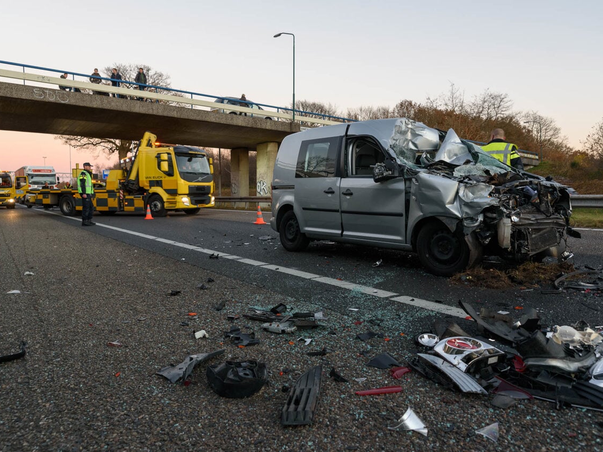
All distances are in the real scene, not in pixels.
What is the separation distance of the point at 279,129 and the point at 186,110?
6.48 meters

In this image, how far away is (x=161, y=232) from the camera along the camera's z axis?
1139 centimetres

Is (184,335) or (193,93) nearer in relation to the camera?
(184,335)

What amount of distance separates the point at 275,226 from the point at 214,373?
17.8 feet

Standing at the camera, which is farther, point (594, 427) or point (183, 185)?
point (183, 185)

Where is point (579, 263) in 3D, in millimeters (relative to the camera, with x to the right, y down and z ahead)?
(3844, 524, 5979)

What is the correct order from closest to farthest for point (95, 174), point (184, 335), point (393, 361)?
point (393, 361), point (184, 335), point (95, 174)

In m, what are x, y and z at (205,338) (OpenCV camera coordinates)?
(-0.76, 0.89, 3.47)

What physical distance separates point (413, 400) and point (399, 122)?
14.9 ft

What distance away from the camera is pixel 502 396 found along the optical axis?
2.44m

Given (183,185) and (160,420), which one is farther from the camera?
(183,185)

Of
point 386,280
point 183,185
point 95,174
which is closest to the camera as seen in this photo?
point 386,280

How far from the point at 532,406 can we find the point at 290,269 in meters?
4.07

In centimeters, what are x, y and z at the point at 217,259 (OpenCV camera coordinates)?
(-136, 54, 711)

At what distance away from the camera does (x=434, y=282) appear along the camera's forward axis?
5125 millimetres

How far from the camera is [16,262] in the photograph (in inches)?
279

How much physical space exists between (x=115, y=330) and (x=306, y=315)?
162cm

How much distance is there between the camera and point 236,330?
3.63 meters

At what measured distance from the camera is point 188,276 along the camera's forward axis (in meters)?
5.84

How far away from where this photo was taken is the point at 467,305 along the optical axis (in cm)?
383

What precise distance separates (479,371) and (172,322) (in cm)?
252

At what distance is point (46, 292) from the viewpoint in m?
5.03

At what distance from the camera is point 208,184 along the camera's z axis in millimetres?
19060
